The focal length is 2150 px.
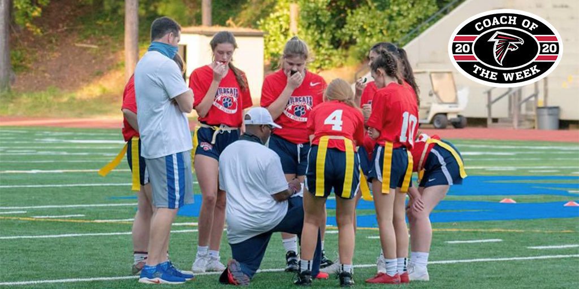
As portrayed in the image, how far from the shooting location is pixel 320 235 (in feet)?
52.4

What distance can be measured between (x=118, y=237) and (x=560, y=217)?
624 cm

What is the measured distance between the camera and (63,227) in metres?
21.9

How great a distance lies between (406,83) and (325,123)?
3.82 ft

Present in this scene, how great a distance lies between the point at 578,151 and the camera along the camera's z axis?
50.4 metres

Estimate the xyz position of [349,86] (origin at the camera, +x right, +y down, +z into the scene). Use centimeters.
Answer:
(43, -42, 1546)

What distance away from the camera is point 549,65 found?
7581 cm

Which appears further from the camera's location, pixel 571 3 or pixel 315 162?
pixel 571 3

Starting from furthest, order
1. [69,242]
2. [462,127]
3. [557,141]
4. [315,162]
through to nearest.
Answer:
[462,127], [557,141], [69,242], [315,162]

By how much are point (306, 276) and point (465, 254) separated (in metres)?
4.10

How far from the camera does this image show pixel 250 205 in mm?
15641

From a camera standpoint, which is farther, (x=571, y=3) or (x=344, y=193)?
(x=571, y=3)

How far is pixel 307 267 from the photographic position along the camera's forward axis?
603 inches

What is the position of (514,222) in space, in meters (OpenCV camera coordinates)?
(2.50, 0.86, 23.84)

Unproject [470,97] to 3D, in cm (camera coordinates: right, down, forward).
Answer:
(647, -169, 7675)

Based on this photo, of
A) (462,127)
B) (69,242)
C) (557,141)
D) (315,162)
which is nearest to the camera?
(315,162)

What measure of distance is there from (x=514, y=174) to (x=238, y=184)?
21.8m

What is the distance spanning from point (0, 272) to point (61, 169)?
19982mm

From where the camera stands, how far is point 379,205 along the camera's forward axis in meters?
15.7

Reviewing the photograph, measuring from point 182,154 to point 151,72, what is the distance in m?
0.67

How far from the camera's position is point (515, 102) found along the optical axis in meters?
72.5

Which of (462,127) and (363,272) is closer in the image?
(363,272)

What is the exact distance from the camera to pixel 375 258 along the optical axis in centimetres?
1862
